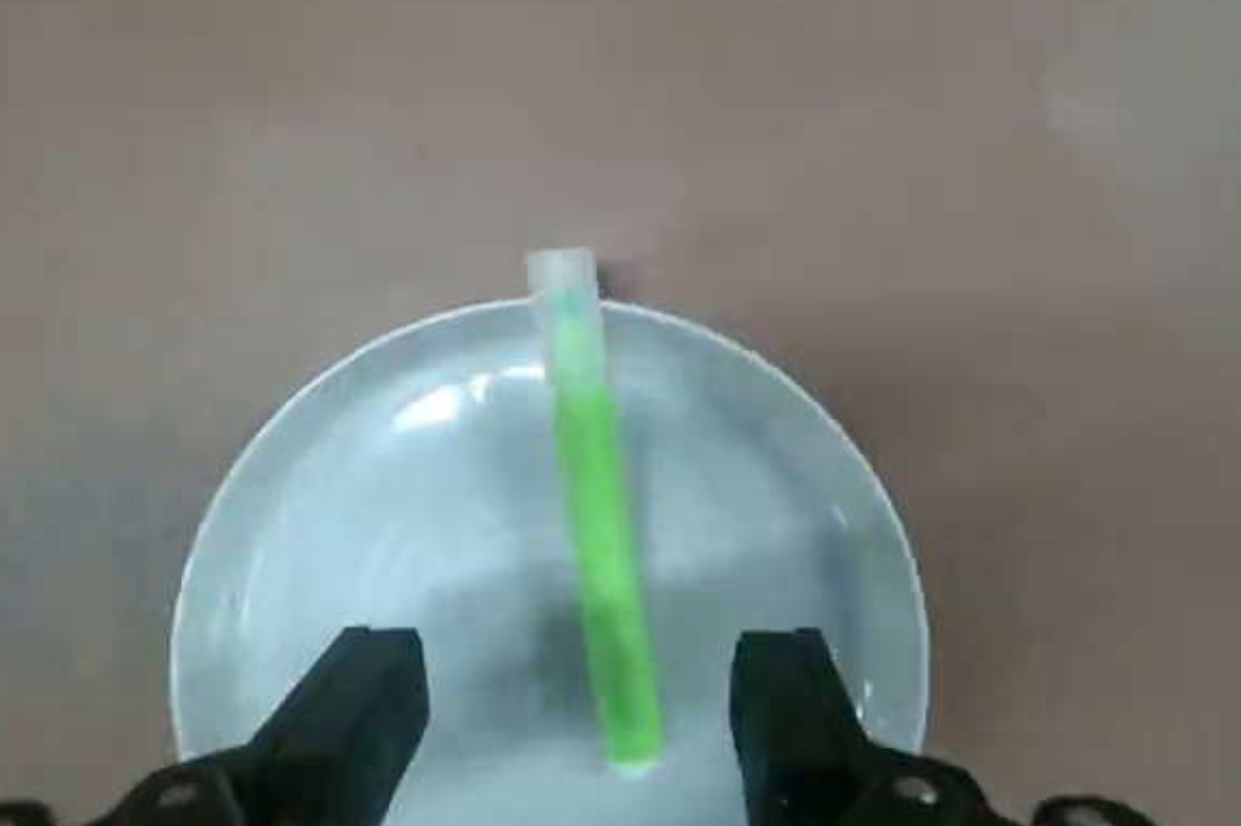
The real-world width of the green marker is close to 1.7cm.
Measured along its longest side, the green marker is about 13.6cm.
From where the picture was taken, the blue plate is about 21.8cm away.
